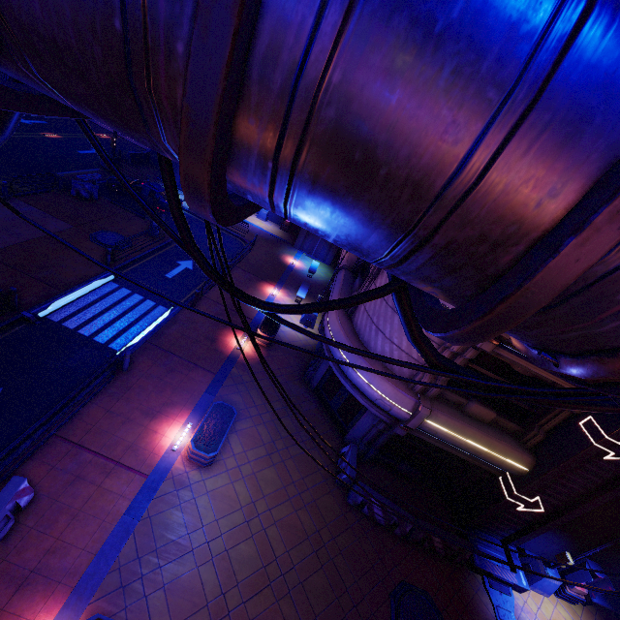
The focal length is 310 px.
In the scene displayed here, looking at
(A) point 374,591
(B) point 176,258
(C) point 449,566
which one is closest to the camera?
(A) point 374,591

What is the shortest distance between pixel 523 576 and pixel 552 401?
1441 cm

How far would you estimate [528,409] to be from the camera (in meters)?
11.7

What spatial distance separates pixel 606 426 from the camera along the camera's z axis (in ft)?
32.6

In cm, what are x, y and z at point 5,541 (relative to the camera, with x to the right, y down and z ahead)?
(-746, 566, 759)

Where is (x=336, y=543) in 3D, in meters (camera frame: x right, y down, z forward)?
(0.93, 8.14, 10.79)

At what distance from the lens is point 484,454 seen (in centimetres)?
1159

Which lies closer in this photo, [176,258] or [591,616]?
[591,616]

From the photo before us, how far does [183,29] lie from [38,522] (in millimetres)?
11614

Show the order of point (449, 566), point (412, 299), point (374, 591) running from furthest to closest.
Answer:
1. point (449, 566)
2. point (374, 591)
3. point (412, 299)

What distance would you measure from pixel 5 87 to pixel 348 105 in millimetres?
2120

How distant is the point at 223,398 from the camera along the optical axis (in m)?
13.4

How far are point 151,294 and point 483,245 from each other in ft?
59.3

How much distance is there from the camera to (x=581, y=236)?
1126 millimetres

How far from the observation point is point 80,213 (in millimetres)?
19531

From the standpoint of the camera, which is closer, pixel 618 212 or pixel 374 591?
pixel 618 212

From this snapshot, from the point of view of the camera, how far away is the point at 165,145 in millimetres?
1718

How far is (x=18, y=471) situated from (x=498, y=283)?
12.5m

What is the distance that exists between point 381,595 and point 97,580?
27.6ft

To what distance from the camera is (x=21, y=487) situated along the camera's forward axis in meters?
7.91

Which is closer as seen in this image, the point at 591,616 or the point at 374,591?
the point at 374,591

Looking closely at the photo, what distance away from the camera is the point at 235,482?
1094cm

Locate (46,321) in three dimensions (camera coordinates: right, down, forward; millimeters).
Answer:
(-10984, 464, 12898)
